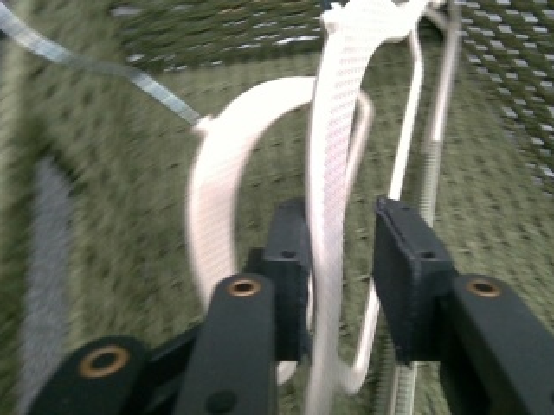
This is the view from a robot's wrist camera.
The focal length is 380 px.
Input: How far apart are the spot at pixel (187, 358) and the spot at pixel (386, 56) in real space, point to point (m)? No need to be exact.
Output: 0.27
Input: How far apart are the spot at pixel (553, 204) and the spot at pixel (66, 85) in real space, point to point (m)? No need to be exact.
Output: 0.27
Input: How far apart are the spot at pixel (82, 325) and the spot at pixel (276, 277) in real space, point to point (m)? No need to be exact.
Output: 0.08
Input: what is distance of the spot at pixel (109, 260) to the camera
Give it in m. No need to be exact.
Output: 0.16
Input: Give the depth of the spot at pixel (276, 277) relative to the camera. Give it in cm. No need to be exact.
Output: 8
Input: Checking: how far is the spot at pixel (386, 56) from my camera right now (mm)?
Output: 280
